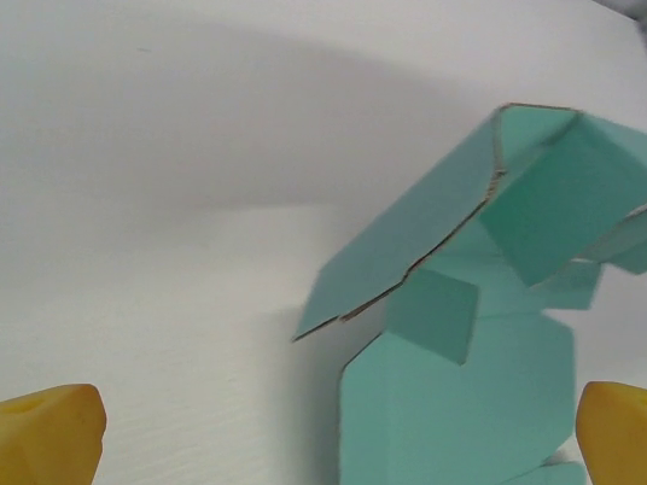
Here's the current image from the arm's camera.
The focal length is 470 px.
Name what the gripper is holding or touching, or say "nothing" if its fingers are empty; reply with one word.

Nothing

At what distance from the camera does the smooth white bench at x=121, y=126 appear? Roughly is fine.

23 cm.

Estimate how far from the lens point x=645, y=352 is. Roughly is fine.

44 cm.

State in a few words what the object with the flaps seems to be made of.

Thin cardboard

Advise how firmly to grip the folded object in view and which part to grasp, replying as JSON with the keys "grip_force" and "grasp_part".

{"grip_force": "gentle, to avoid crushing or creasing it", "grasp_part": "the edge of one of its thin raised flaps"}

